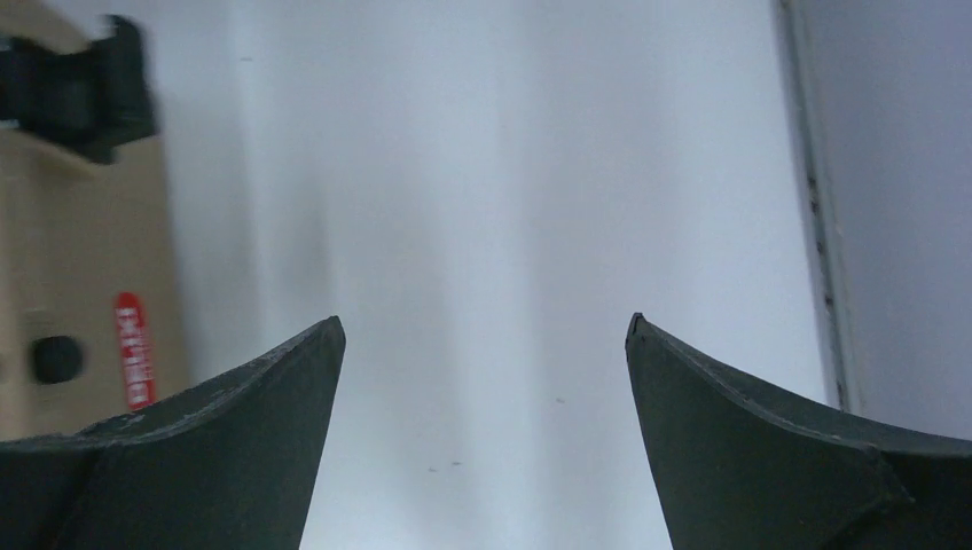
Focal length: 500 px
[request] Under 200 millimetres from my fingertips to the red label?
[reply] No.
